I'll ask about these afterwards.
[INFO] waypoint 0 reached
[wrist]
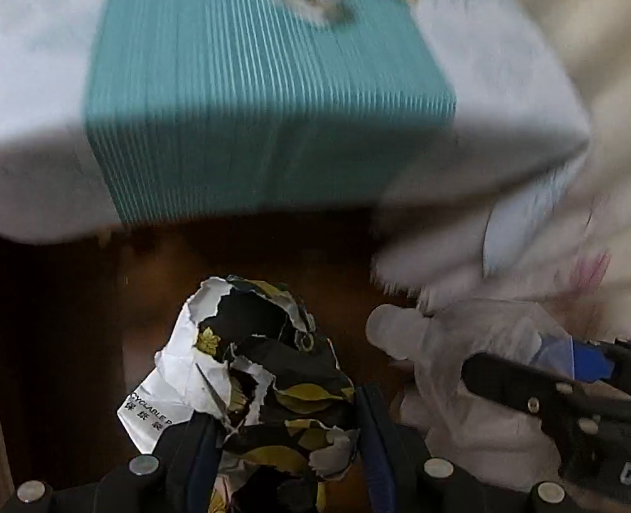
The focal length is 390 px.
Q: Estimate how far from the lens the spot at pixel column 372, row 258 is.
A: ~89.5 centimetres.
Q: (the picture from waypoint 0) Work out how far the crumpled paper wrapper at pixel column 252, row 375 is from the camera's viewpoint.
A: ~10.0 centimetres.
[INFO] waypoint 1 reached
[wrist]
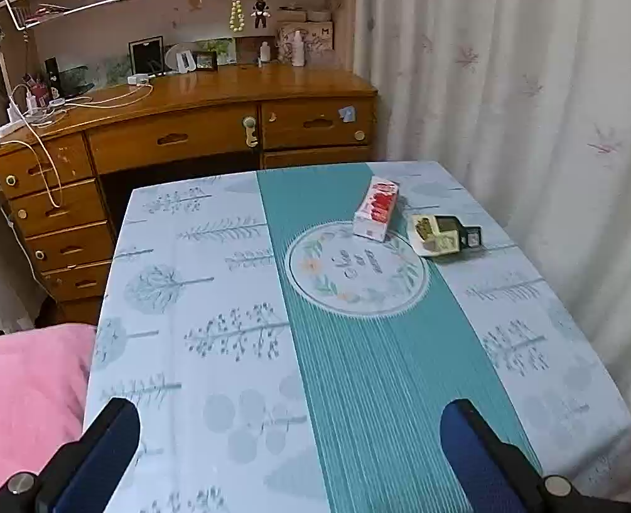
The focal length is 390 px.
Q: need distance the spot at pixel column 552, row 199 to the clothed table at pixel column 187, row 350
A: ~56.3 centimetres.
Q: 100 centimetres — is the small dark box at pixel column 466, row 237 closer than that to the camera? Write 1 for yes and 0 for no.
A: 1
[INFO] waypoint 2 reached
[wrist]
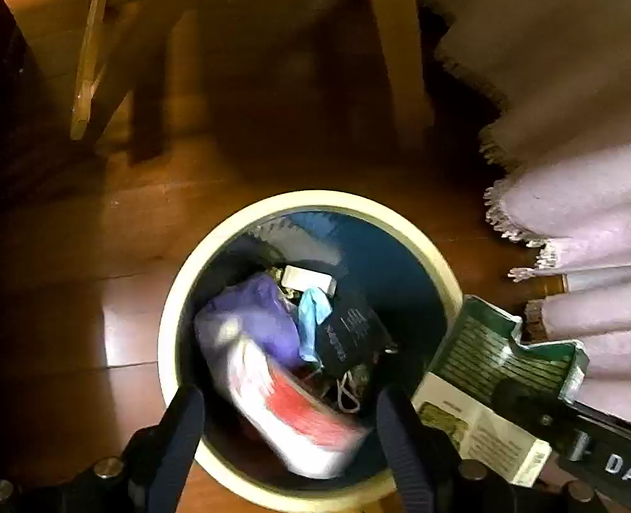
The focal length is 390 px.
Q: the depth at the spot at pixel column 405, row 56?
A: ~33.0 centimetres.
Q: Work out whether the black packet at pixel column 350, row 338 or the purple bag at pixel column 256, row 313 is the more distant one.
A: The black packet.
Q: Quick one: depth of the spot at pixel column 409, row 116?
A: ~45.3 centimetres.
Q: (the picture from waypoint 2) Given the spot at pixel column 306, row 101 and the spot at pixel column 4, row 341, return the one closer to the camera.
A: The spot at pixel column 4, row 341.
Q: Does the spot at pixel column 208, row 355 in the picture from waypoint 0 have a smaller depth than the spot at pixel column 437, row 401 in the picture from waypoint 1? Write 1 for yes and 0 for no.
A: 1
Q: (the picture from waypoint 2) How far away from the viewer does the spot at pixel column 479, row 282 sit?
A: ~57.1 centimetres.
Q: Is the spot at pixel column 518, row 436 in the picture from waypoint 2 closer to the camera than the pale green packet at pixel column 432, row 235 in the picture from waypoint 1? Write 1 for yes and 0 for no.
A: 1
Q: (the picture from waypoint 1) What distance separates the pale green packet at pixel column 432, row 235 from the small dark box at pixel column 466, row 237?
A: ~5.5 centimetres.
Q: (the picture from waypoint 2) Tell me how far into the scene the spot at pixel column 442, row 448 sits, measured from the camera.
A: ~8.1 centimetres.
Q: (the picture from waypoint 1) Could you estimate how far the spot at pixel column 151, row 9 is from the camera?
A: ~112.2 centimetres.
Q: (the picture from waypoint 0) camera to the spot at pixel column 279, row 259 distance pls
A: ~83.9 centimetres.
